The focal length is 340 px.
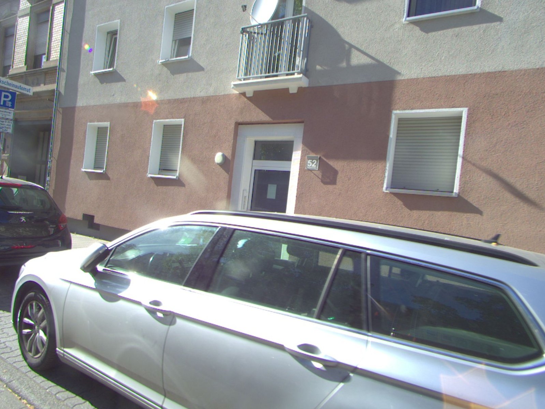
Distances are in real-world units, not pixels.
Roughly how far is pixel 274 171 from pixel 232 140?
1121 mm

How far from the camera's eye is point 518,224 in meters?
4.83

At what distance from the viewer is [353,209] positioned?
5.98m

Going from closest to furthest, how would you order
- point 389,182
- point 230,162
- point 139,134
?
point 389,182, point 230,162, point 139,134

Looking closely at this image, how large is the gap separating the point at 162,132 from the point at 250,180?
3.03 m

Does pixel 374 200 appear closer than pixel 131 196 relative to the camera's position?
Yes

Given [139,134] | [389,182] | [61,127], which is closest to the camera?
[389,182]

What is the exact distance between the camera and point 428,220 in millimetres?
5405

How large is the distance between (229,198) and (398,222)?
11.6ft

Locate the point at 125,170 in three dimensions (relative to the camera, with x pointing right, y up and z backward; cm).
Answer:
(-398, 90, -903)

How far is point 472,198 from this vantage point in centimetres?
514

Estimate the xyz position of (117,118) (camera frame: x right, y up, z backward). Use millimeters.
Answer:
(-4318, 2316, -9311)

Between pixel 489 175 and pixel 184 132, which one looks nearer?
pixel 489 175

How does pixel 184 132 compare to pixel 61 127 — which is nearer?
pixel 184 132

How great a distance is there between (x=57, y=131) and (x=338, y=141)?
368 inches

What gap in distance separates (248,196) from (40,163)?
33.5ft

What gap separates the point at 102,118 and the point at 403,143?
26.8ft

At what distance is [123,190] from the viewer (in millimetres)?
9048

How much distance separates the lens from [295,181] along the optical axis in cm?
673

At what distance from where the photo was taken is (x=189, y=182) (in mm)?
7897

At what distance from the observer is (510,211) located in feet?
16.1

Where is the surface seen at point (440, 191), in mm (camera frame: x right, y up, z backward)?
(2777, 210, -5643)

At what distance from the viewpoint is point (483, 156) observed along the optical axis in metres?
5.11
